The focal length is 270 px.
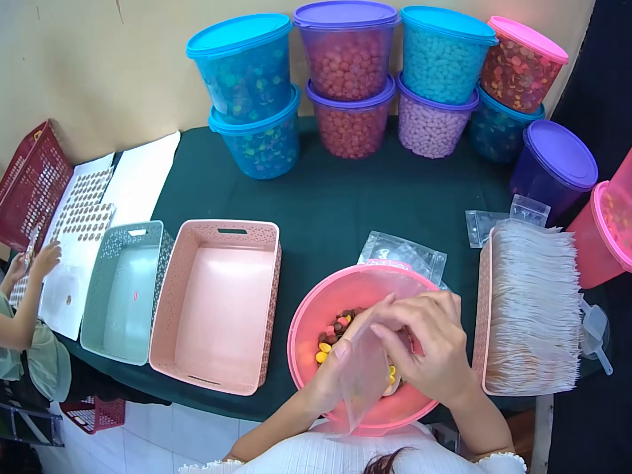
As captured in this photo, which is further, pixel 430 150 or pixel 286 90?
pixel 430 150

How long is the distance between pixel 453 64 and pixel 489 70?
0.151 meters

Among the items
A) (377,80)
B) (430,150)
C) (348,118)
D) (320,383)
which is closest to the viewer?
(320,383)

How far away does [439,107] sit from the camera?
0.501 meters

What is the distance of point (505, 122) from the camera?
497 mm

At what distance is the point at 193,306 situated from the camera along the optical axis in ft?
1.647

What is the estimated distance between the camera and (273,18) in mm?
397

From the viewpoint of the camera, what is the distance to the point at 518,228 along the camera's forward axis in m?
0.407

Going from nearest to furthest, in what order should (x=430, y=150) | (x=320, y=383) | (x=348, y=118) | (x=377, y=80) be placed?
(x=320, y=383) < (x=377, y=80) < (x=348, y=118) < (x=430, y=150)

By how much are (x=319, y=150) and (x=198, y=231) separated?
0.390 meters

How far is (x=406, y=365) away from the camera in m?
0.206

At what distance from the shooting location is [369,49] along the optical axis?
427mm

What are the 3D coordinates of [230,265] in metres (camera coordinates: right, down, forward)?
(-0.175, 0.060, 0.539)

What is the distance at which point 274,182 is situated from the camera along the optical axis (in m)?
0.674

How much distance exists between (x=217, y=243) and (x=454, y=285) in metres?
0.516

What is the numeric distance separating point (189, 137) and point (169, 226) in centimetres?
34.2

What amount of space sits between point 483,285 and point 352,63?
0.495 m

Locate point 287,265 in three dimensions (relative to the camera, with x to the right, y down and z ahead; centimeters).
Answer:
(-5.8, 5.9, 55.6)

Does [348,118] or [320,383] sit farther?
[348,118]

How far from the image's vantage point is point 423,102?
511 millimetres

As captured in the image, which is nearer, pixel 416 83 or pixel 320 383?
pixel 320 383

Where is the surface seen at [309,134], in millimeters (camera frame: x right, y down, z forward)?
(-21, -304, 773)

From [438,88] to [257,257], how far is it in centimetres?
52.1
